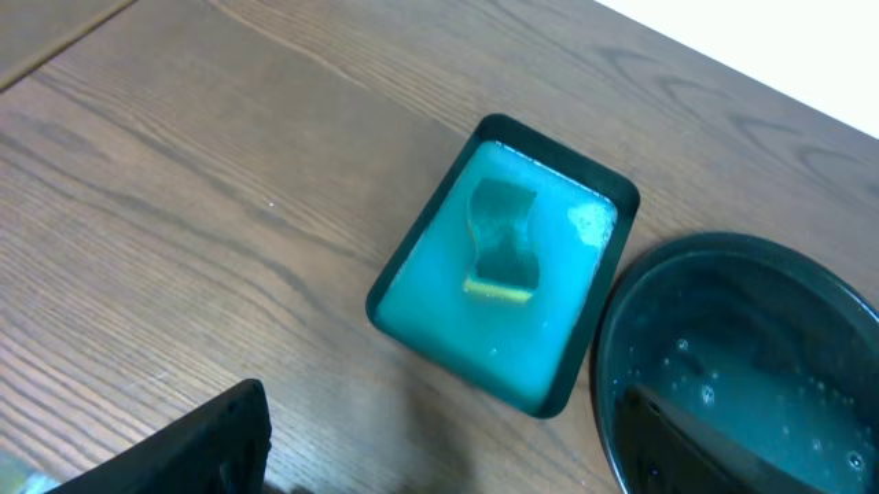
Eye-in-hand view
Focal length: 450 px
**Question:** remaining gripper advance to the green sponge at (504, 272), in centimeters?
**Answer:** 29.3 centimeters.

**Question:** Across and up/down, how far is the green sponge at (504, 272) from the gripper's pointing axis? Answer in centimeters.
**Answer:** 5.5 centimeters right and 13.2 centimeters down.

